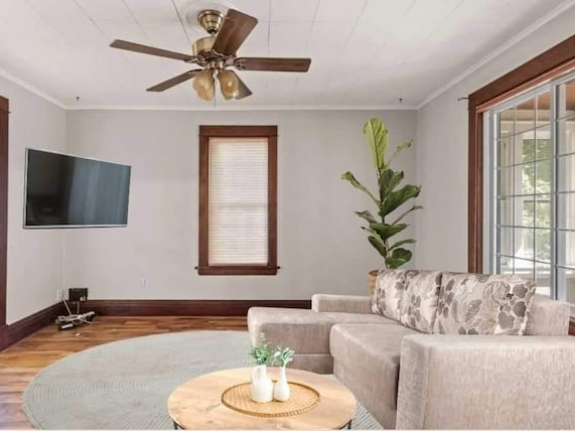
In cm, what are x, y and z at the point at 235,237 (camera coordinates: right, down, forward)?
(-64, 26, 575)

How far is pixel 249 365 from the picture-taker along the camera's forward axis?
3883mm

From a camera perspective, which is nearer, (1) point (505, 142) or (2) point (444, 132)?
(1) point (505, 142)

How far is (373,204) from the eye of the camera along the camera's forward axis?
5.74 metres

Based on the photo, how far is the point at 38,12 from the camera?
3.03 meters

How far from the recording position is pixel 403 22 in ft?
10.3

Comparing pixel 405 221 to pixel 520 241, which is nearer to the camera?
pixel 520 241

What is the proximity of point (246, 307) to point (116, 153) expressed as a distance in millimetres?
2427

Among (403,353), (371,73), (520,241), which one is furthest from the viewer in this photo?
(371,73)

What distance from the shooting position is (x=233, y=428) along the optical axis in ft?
5.98

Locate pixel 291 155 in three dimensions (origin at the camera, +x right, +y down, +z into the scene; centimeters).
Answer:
(5, -73, 573)

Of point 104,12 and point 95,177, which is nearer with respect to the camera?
point 104,12

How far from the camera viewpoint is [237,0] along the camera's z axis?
2843 mm

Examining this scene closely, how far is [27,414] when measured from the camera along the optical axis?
9.41 ft

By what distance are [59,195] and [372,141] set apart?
286 cm

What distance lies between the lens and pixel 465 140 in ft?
14.1

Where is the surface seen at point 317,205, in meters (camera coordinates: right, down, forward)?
(0.37, -0.12, 5.73)

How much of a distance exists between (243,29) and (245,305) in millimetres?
3919

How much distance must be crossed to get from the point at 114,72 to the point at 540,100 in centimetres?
356

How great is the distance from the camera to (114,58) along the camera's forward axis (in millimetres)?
3954

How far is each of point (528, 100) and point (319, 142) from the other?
8.72ft

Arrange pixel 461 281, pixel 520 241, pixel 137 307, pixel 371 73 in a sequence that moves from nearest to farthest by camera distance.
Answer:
pixel 461 281 → pixel 520 241 → pixel 371 73 → pixel 137 307

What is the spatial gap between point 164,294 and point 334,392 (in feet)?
12.9
